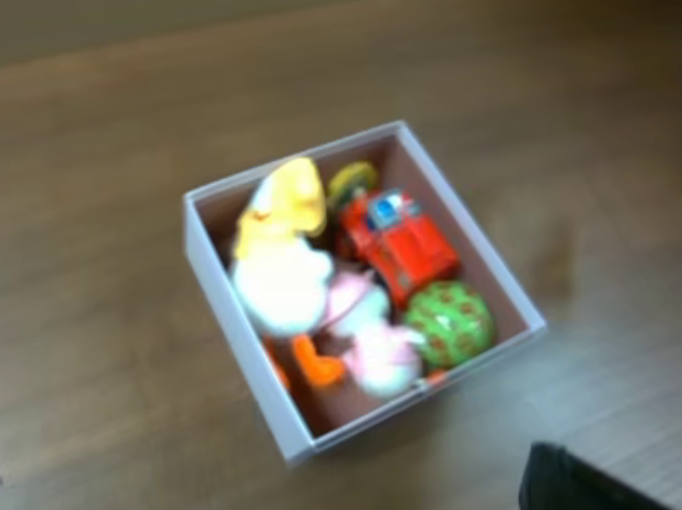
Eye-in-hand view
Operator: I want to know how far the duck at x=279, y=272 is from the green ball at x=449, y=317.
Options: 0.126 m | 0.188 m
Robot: 0.126 m
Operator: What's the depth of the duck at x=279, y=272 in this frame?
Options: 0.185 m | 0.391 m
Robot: 0.391 m
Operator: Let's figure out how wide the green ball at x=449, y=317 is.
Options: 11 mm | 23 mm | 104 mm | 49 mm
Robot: 49 mm
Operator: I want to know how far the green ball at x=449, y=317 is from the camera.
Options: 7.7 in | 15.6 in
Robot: 15.6 in
